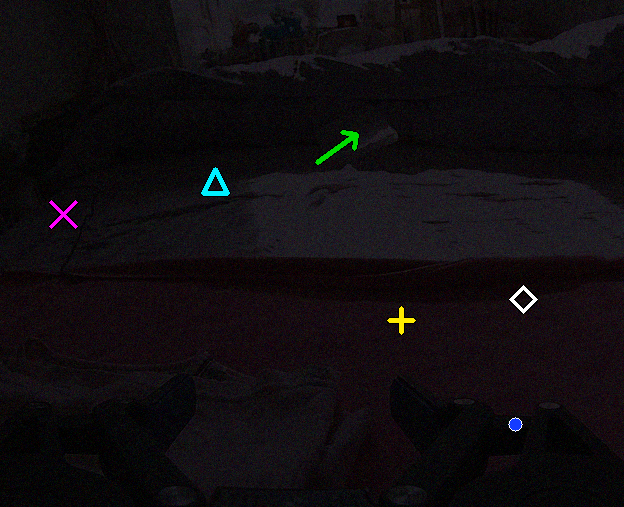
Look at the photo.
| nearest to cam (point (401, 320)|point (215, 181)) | point (401, 320) |
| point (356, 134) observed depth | 70.7 centimeters |
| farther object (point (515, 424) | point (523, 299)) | point (523, 299) |
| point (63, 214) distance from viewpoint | 68.9 centimeters |
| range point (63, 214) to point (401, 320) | 71.1 centimeters |
